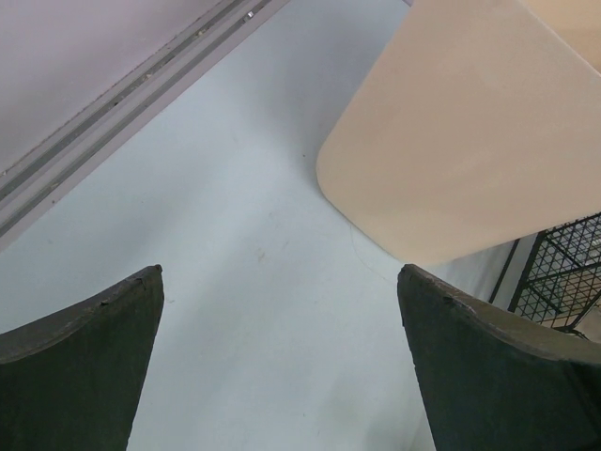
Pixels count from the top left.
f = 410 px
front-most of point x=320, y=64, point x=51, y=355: point x=51, y=355
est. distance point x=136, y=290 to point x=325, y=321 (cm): 28.6
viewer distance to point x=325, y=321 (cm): 38.9
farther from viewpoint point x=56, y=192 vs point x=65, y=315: point x=56, y=192
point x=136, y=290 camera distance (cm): 12.2
